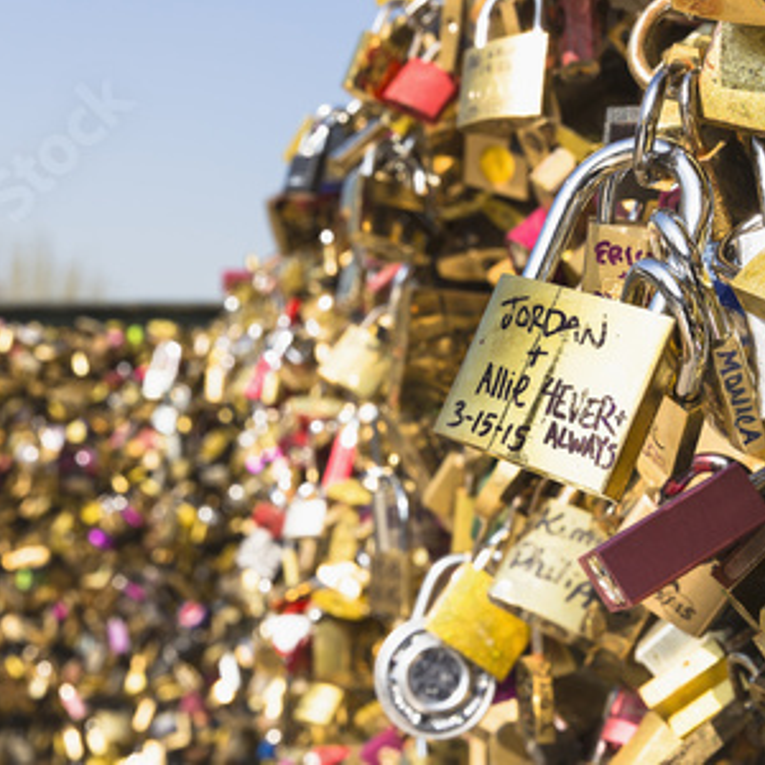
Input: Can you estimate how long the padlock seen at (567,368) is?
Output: Around 8.9 centimetres, longest side.
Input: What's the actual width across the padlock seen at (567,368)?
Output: 4.8 centimetres
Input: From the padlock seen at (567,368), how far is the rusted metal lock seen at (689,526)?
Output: I get 5.3 centimetres.
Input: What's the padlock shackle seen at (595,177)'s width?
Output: 3.6 centimetres, roughly.
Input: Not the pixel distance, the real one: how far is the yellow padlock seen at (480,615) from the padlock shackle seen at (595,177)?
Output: Somewhere around 18.6 centimetres.
